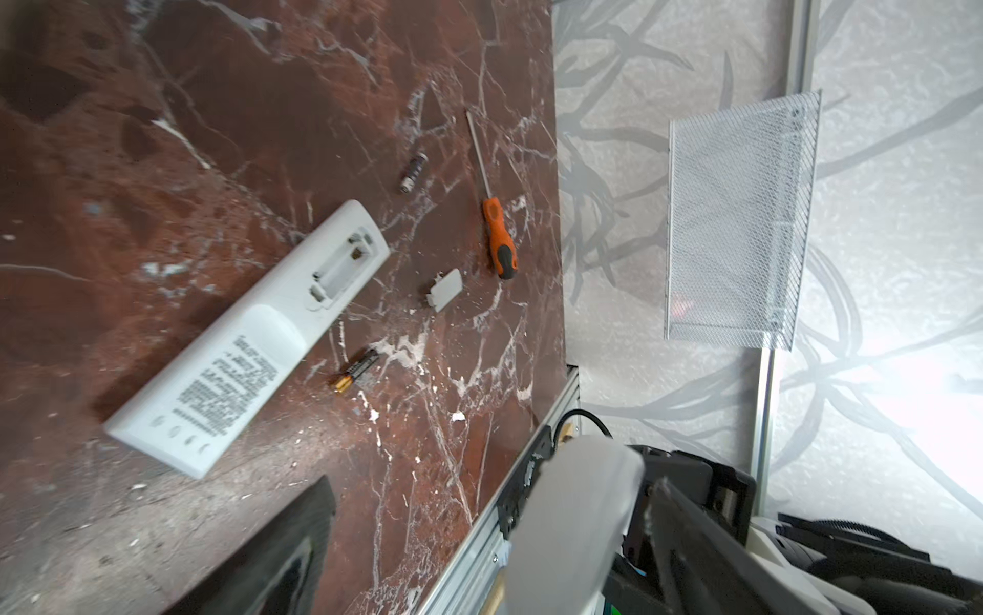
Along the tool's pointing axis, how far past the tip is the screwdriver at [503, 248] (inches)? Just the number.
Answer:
14.3
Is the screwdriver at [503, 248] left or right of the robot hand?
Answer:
right
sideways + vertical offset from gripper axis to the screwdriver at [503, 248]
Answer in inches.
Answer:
right 0.9, down 1.9
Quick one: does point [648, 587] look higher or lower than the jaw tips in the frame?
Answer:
lower
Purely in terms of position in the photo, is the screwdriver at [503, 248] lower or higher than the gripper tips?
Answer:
higher
